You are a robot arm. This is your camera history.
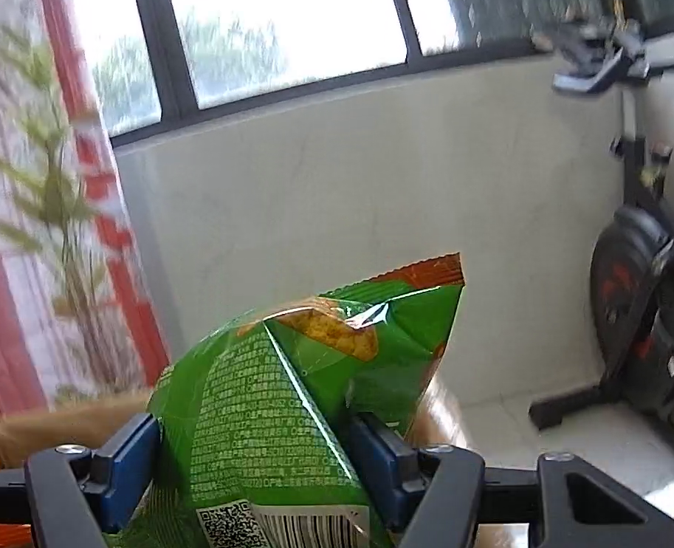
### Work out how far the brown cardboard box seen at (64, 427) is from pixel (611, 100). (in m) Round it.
1.6 m.

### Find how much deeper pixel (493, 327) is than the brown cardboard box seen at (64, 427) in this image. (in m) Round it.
1.3 m.

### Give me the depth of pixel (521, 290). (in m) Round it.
1.6 m.

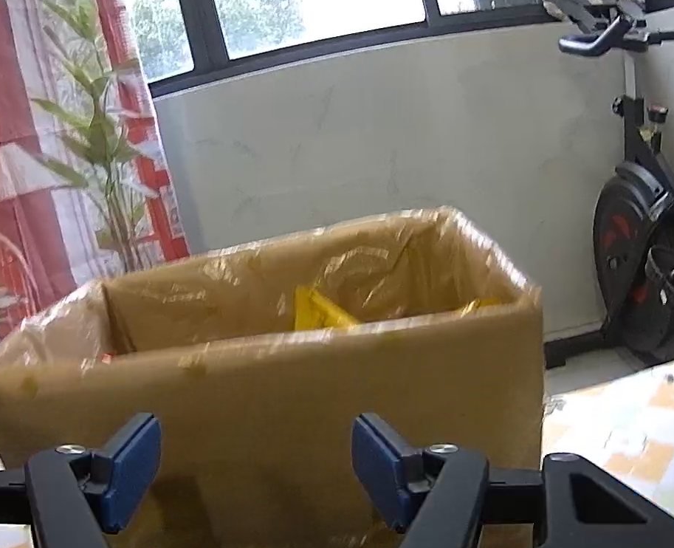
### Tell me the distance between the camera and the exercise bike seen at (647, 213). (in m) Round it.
1.2 m.

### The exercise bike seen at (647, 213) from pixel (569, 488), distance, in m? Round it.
1.3 m.

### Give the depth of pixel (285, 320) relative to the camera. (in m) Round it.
0.4 m.

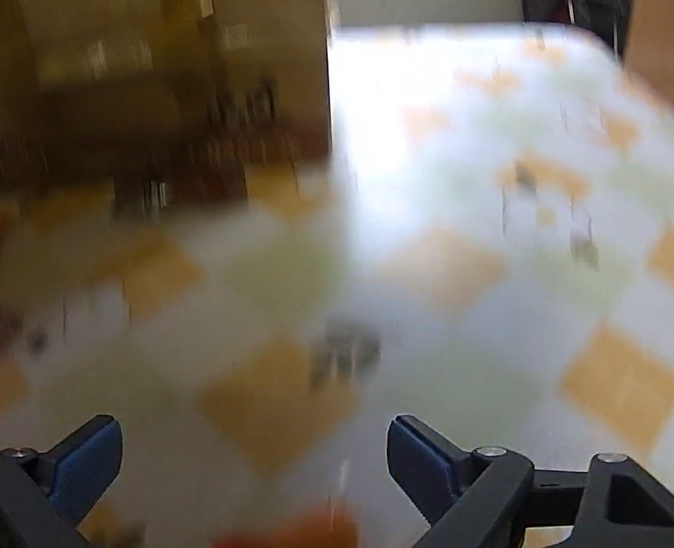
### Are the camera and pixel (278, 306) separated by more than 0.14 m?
Yes.

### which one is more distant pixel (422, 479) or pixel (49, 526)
Pixel (422, 479).

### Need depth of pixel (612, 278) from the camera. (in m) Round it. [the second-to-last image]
1.4 m.

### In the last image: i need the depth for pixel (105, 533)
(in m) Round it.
0.2 m.

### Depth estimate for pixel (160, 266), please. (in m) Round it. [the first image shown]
1.6 m.

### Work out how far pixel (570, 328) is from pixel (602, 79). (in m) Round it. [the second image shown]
0.8 m.

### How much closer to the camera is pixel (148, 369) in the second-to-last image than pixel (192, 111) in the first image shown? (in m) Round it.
1.4 m.

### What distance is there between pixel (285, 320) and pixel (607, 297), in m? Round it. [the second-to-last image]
1.4 m.

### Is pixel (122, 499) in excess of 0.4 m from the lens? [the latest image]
No.

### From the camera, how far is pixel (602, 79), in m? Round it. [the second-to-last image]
1.5 m.

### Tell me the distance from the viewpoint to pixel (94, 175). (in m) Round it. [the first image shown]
1.3 m.

